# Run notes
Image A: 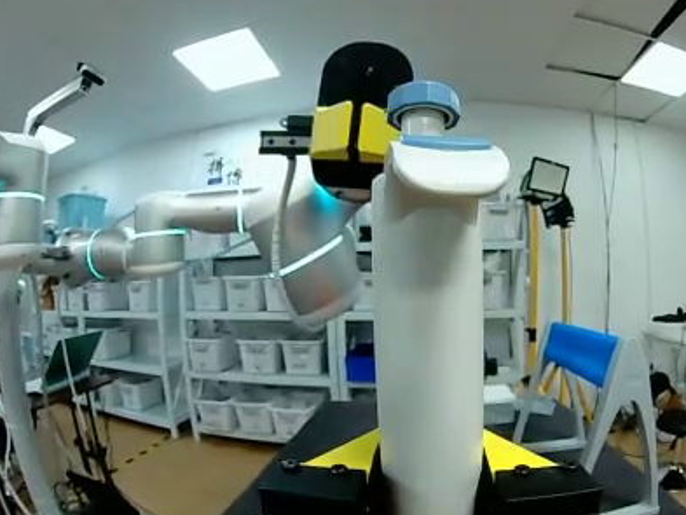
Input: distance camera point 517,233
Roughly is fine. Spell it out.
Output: Two hundred seven centimetres.
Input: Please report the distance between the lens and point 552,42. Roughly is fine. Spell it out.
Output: One hundred seventy-six centimetres.
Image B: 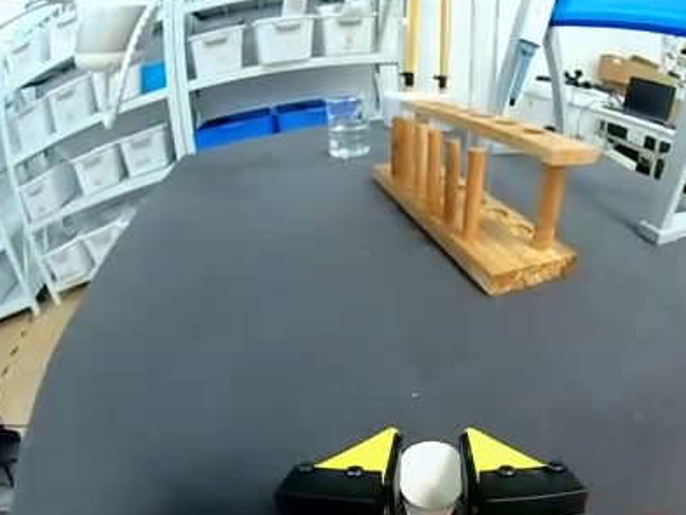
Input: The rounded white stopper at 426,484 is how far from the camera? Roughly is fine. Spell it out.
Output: Eight centimetres.
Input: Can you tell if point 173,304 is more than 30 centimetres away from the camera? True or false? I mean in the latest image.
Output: False.
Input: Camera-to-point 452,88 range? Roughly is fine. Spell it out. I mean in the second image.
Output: Two hundred forty centimetres.
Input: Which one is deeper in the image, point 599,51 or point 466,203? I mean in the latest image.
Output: Point 599,51.
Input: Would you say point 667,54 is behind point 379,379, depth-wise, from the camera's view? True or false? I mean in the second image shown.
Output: True.
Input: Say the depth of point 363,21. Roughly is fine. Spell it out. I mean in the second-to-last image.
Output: One hundred eighty-seven centimetres.
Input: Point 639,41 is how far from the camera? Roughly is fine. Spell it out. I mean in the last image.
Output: Two hundred thirty-seven centimetres.
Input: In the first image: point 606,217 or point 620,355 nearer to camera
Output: Point 620,355.
